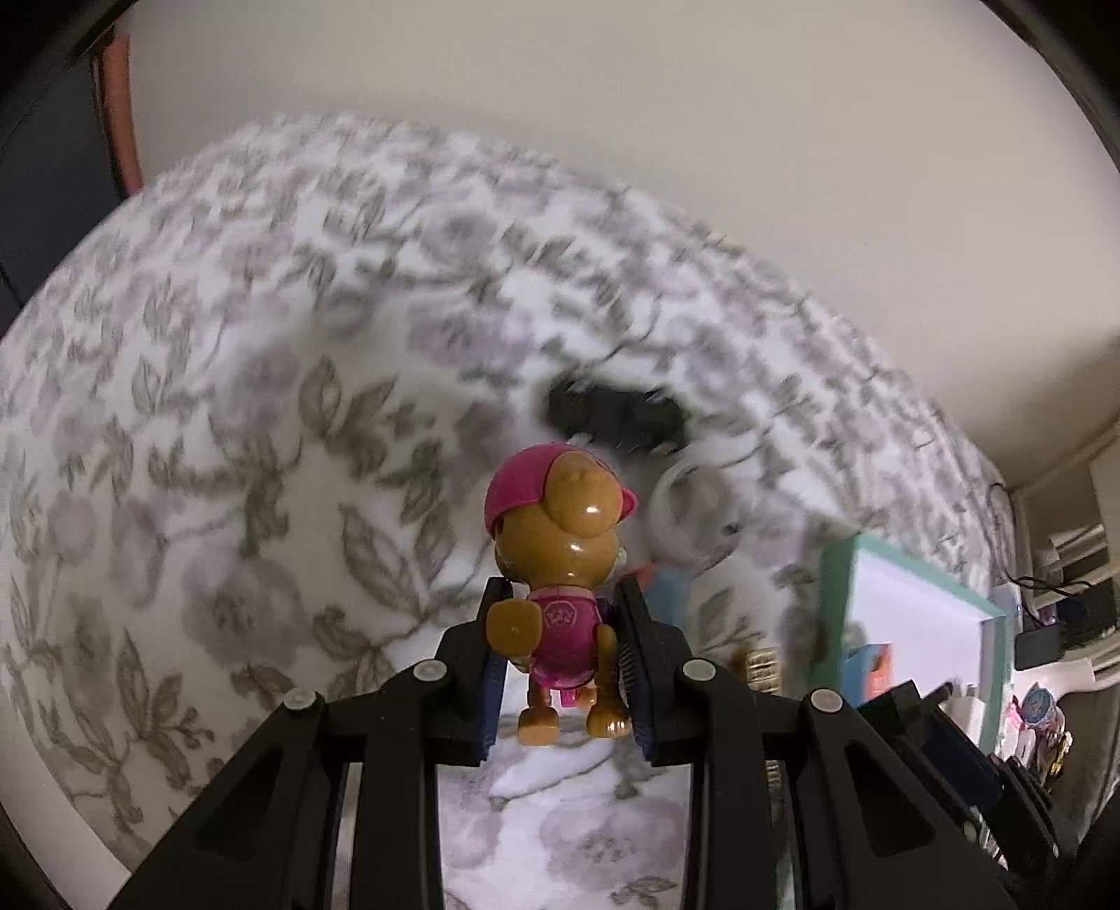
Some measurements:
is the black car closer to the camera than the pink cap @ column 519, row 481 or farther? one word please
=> Farther
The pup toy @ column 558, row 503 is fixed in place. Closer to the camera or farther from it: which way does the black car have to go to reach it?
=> Closer
